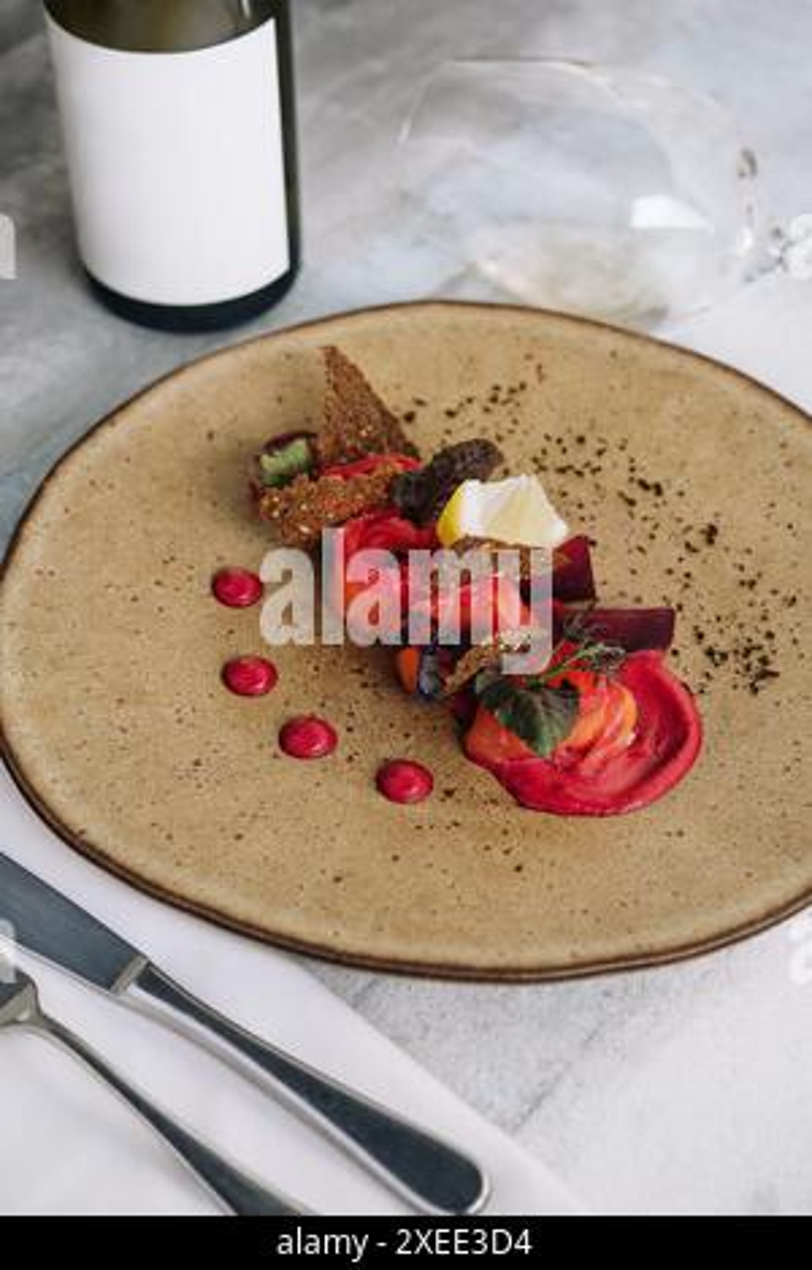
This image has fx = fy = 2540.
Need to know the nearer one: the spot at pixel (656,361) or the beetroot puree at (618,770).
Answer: the beetroot puree at (618,770)
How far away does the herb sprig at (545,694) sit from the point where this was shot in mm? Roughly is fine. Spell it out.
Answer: six hundred thirty-five millimetres
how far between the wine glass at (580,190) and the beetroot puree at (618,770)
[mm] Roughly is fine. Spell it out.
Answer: two hundred ninety-six millimetres
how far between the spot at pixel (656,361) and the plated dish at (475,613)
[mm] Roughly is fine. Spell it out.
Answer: one hundred thirty-nine millimetres
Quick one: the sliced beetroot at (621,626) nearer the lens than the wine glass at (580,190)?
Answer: yes
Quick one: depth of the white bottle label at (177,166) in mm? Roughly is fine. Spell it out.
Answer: seven hundred sixty-nine millimetres
